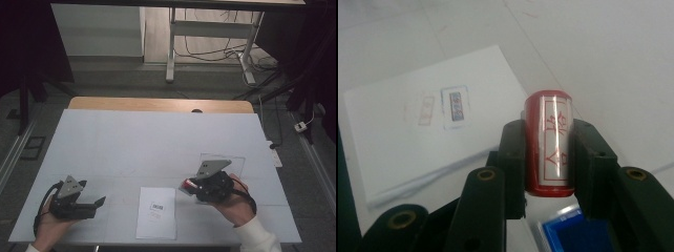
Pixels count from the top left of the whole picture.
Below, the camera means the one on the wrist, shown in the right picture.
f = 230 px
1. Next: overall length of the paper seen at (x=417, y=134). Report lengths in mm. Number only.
147
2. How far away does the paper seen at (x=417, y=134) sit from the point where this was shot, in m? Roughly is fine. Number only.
0.19
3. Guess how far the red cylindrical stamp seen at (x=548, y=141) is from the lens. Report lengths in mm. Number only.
92
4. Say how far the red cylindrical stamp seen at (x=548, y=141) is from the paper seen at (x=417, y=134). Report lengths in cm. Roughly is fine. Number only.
14
